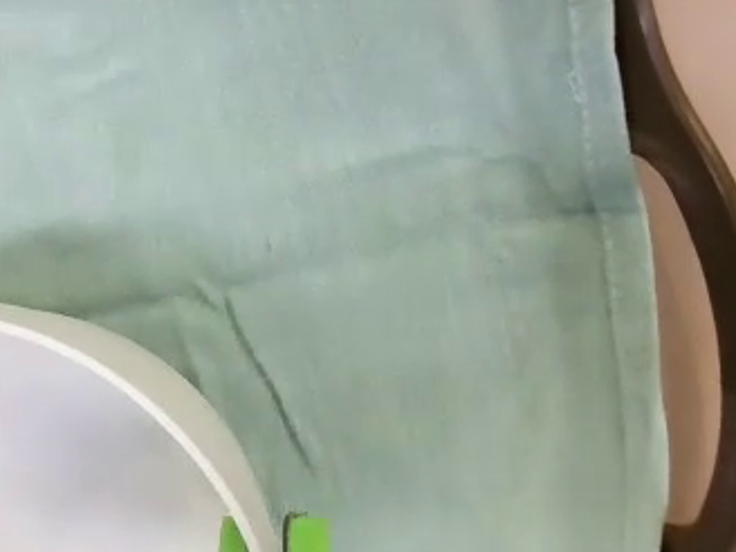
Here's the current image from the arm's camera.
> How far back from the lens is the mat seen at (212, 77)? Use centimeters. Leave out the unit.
16.3
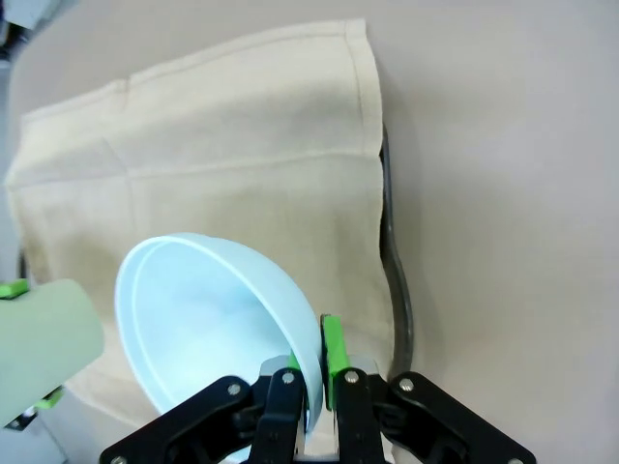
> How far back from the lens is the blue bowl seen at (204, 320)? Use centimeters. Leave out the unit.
17.2
